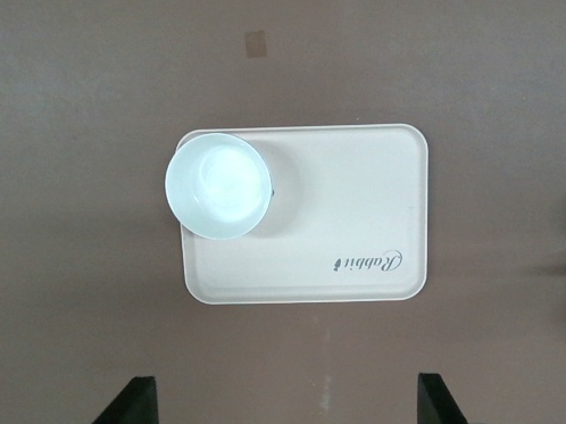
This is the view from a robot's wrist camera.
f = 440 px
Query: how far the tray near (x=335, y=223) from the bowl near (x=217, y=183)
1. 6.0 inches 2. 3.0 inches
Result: 1.
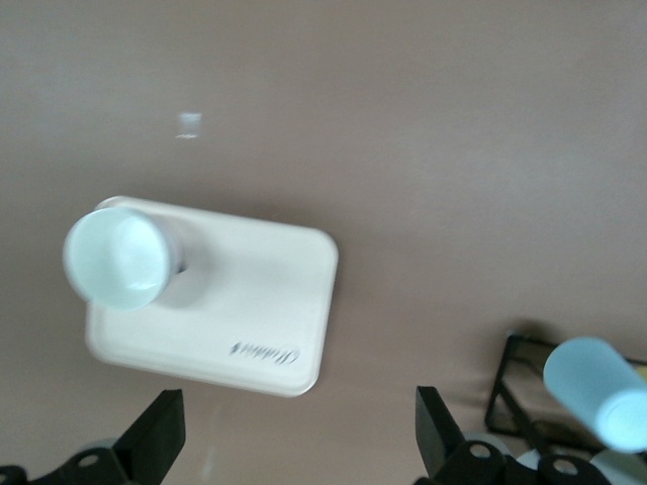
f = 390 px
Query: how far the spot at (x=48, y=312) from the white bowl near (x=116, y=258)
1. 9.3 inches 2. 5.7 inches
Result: 2.
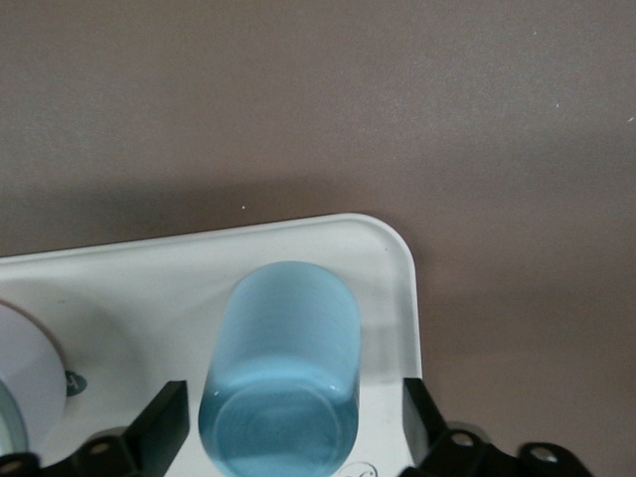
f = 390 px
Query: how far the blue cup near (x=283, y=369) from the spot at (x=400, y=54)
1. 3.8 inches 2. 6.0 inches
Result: 2.
